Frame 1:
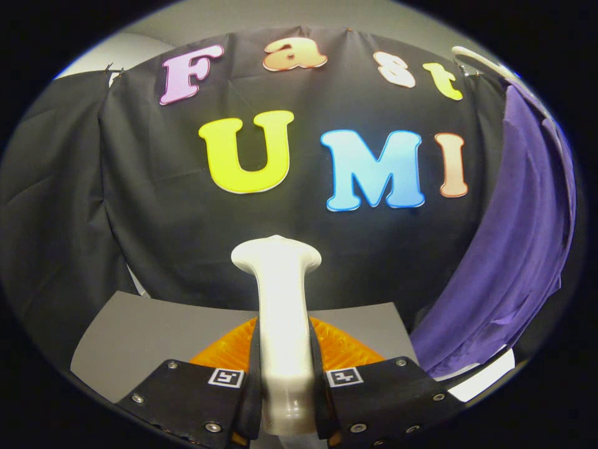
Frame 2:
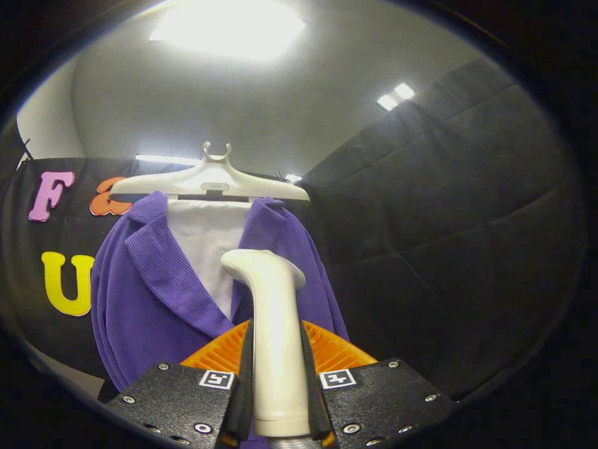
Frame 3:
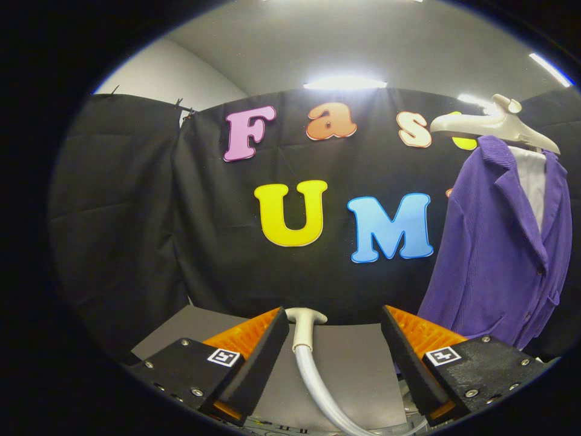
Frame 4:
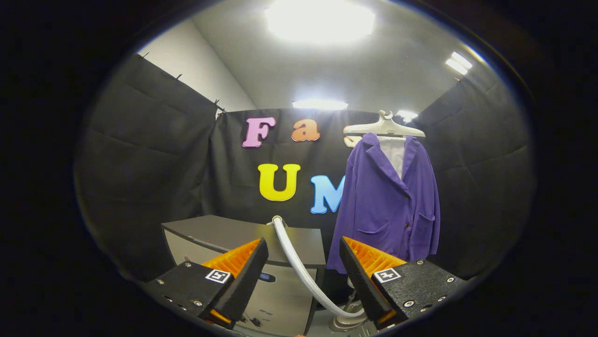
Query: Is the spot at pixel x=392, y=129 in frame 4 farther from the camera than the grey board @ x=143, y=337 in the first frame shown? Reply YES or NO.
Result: YES
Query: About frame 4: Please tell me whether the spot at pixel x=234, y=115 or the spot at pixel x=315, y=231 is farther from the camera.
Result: the spot at pixel x=234, y=115
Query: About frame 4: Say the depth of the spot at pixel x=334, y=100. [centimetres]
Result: 295.5 cm
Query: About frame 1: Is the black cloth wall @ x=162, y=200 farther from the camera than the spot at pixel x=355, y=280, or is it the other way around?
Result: the spot at pixel x=355, y=280
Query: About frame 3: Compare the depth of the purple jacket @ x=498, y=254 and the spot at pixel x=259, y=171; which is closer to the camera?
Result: the purple jacket @ x=498, y=254
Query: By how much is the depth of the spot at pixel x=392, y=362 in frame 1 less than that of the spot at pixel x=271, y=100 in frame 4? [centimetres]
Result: 288.5 cm
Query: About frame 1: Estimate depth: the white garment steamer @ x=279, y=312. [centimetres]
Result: 11.8 cm
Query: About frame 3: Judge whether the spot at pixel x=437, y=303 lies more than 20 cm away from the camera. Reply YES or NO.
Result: YES
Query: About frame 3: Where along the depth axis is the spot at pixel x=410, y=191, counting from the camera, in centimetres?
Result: 76.4 cm
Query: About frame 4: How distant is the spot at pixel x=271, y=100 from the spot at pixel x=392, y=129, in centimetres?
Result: 307.7 cm
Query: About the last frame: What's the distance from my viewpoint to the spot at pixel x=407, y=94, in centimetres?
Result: 220.8 cm
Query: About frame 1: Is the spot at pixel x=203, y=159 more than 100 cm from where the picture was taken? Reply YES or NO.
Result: NO
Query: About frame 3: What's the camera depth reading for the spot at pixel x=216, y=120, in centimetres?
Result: 92.4 cm
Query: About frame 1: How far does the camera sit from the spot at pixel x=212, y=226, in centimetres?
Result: 73.2 cm
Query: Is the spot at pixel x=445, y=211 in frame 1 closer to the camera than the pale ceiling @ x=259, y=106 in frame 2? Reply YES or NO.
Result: YES
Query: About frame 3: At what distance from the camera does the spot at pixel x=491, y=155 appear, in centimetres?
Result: 17.7 cm
